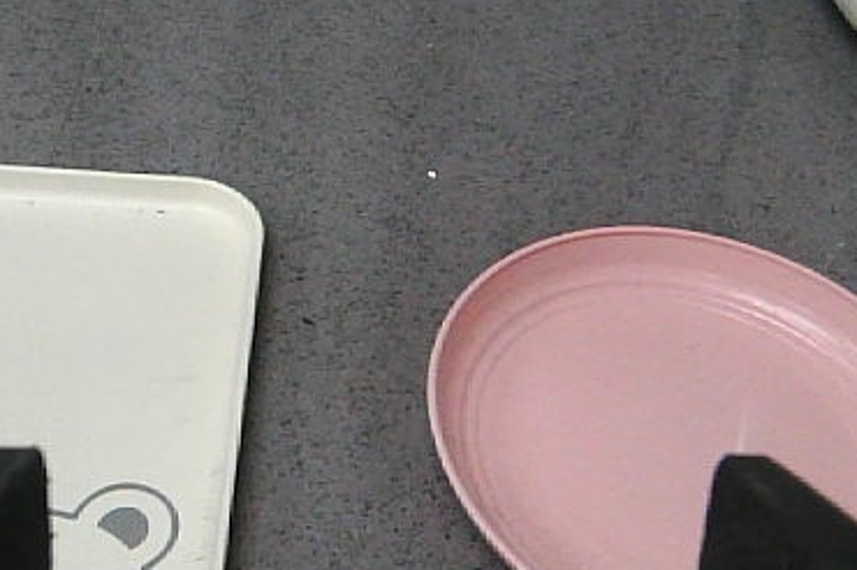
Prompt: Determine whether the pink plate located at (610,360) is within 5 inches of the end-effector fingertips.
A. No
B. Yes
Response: A

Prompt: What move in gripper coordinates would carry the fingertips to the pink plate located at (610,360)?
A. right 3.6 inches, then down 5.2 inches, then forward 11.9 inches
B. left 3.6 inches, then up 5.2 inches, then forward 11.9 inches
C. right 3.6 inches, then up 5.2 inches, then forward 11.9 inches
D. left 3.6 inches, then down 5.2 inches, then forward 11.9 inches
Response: A

